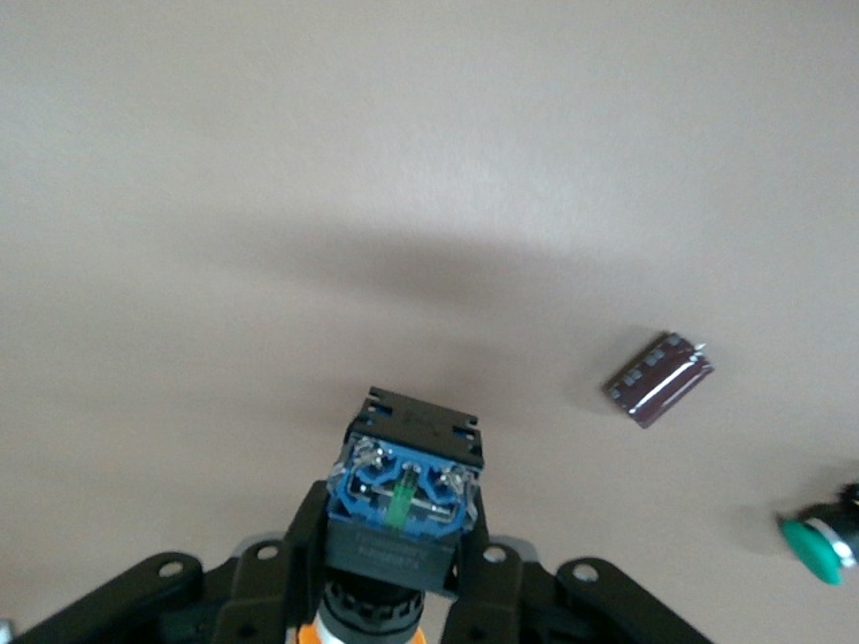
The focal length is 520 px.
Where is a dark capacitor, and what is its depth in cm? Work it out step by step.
Position in the image: (658, 380)
Opposite edges: (620, 410), (694, 345)
Size in pixels = sqrt((694 - 620)^2 + (410 - 345)^2) = 98 px
Physical size ≈ 5.3 cm
Distance = focal length * physical size / size in pixels = 520 * 5.3 / 98 = 28.1 cm
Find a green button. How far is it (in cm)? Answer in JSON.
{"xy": [811, 542], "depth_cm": 30.0}
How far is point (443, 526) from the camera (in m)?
0.130
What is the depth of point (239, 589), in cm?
10.5
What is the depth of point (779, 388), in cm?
30.3
